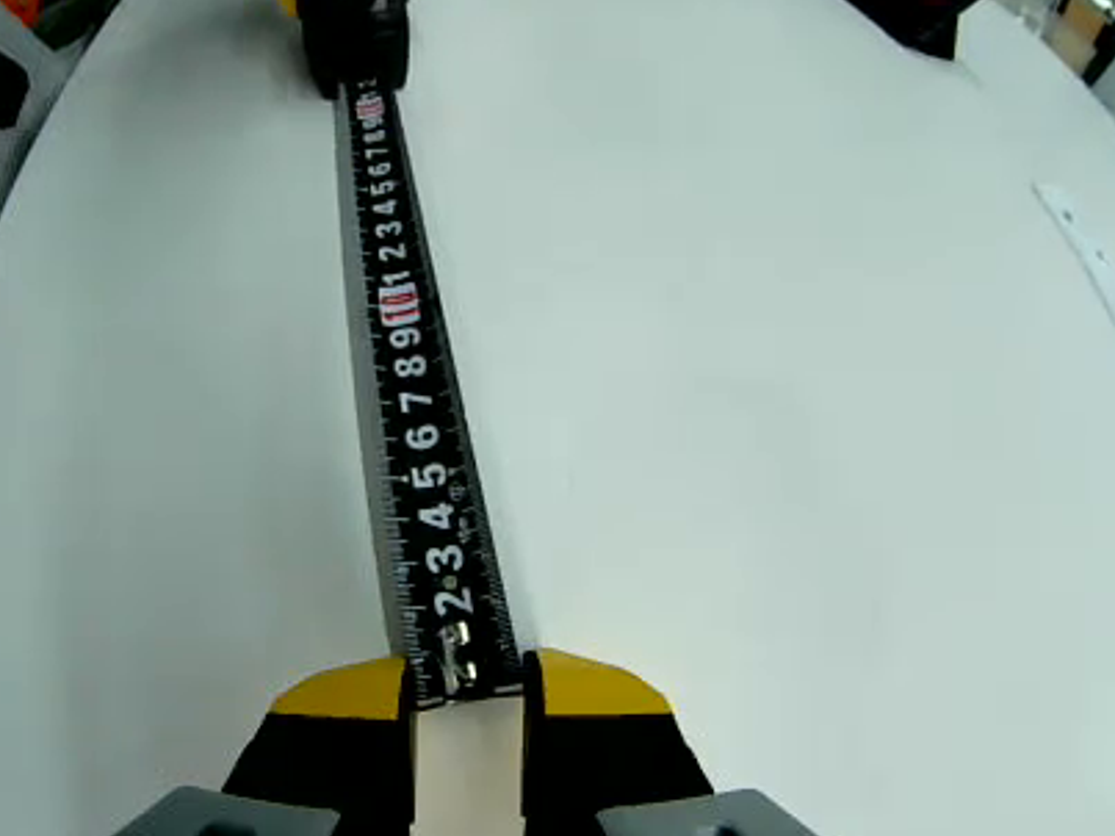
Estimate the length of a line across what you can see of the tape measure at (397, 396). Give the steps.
Real size ≈ 2.6 cm
Edge pixels: (361, 405), (455, 384)
Apparent size = √((455 - 361)² + (405 - 384)²) = 96 px
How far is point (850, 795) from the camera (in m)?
0.103
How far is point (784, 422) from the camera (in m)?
0.157
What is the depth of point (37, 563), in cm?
13.2
